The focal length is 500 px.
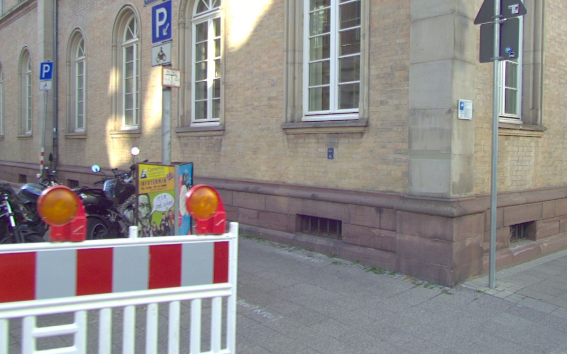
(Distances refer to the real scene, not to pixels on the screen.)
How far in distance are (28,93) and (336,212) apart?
13631 millimetres

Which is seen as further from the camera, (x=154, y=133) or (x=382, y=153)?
(x=154, y=133)

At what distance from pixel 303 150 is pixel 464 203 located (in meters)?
2.45

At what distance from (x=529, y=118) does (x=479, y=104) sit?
1792mm

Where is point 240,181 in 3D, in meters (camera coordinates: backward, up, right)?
(-8.44, -0.08, -0.72)

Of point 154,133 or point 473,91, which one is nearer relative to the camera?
point 473,91

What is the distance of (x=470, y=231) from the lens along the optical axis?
5.82 meters

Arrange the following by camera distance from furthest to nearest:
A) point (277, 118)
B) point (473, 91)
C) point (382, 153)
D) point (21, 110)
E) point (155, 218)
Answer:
point (21, 110) → point (277, 118) → point (382, 153) → point (473, 91) → point (155, 218)

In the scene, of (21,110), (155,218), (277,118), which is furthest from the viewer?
(21,110)

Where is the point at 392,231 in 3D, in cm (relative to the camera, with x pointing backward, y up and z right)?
(-629, -63, 131)

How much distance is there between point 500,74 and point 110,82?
8795mm

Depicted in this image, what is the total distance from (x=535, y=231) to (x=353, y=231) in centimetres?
269

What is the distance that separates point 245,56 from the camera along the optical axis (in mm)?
8242

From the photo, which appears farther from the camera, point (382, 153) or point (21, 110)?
point (21, 110)

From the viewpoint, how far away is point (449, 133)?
224 inches

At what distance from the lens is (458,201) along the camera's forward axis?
5.73m

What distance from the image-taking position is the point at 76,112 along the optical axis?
46.2 feet

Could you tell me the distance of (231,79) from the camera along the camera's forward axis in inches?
335

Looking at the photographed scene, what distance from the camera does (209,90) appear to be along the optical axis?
933cm

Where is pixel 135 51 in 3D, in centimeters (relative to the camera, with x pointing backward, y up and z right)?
(-1141, 281, -345)

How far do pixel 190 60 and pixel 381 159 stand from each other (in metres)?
4.87

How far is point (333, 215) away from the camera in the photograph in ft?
22.8

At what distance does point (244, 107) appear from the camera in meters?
8.33
